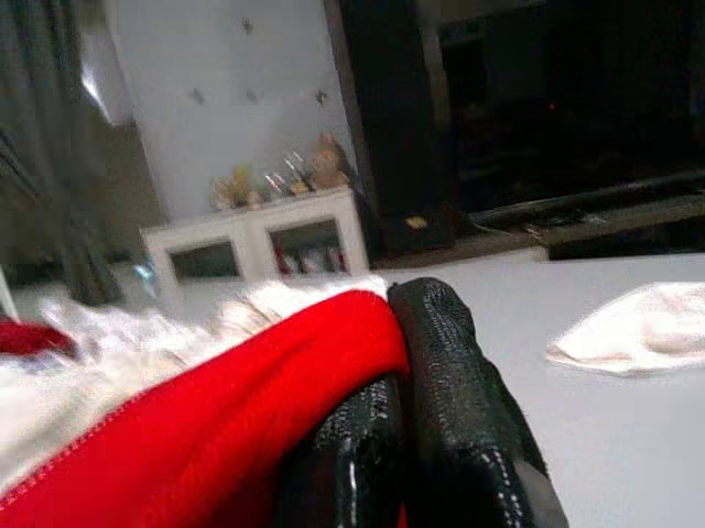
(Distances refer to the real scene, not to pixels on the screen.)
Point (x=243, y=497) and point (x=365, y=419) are 18 millimetres apart.
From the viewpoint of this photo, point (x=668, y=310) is 441 millimetres away.
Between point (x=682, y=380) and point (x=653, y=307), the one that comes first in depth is point (x=682, y=380).
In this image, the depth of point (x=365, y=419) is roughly 57 millimetres.
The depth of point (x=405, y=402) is 64 millimetres.
